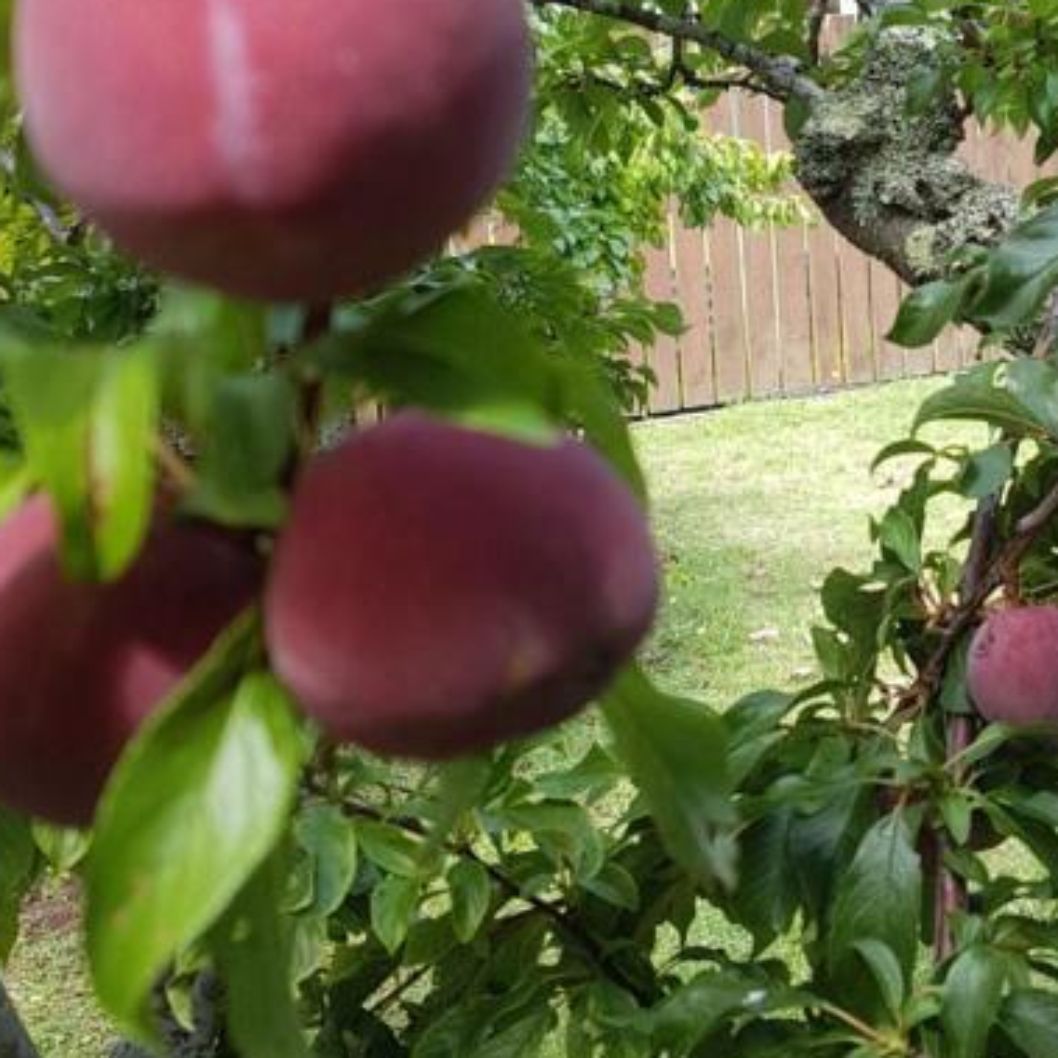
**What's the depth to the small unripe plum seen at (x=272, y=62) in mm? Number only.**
264

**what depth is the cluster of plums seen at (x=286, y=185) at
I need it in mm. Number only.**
263

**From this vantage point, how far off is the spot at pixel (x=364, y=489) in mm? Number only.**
289

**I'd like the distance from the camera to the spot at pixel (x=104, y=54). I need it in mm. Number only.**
270

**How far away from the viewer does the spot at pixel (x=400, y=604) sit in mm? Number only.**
284

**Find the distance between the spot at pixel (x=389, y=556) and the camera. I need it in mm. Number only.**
284

